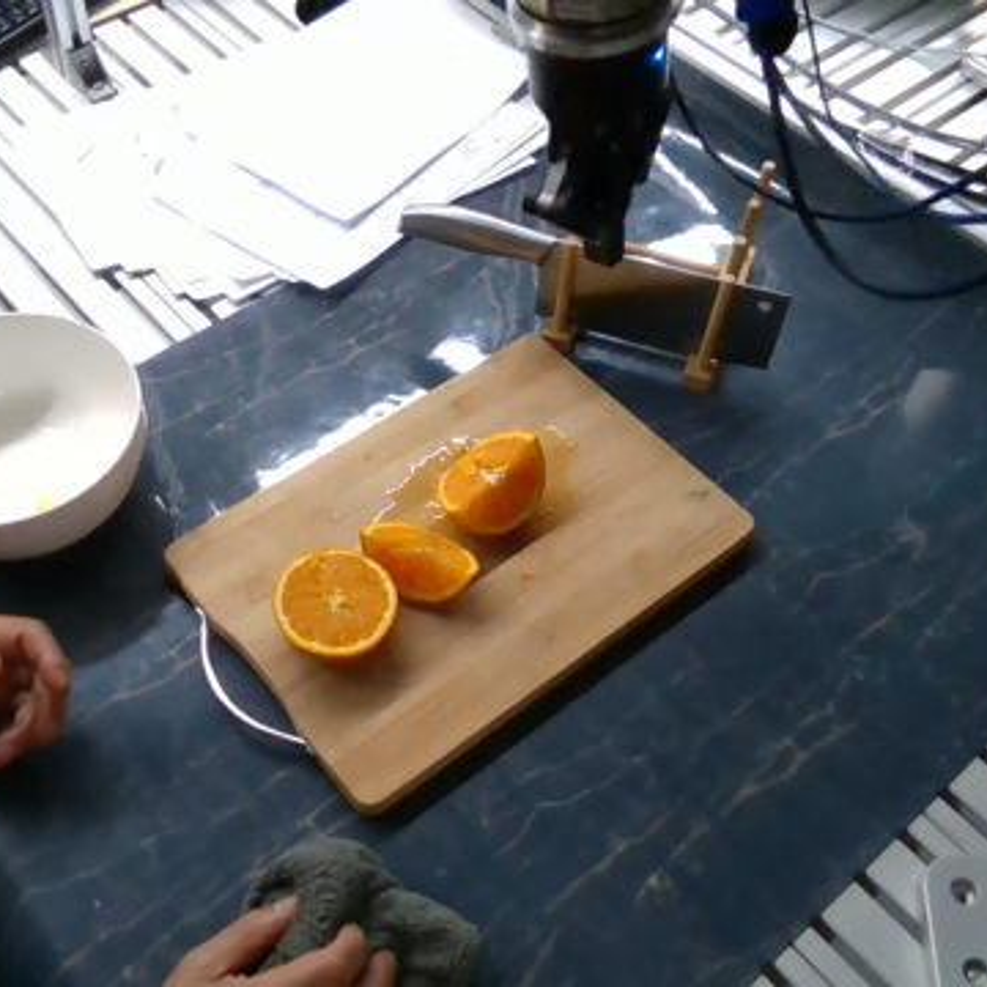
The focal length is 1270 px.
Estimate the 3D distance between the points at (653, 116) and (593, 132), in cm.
7.0
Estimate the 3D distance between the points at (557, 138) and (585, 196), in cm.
5.9
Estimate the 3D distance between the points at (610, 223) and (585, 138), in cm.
7.5
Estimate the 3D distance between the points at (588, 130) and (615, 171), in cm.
4.1
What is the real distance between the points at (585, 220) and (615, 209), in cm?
3.6
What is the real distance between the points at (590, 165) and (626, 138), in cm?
3.3
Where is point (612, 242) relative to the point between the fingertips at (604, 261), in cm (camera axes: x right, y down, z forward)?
0.2, -0.7, -2.7
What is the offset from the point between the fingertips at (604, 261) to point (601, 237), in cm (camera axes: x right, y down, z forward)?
-0.6, -0.9, -3.3
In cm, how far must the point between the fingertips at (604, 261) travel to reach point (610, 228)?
4.3
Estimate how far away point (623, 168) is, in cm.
73.6
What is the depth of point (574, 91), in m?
0.660
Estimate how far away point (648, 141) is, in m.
0.752
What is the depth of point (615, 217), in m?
0.754
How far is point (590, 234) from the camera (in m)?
0.737
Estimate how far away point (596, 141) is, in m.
0.698
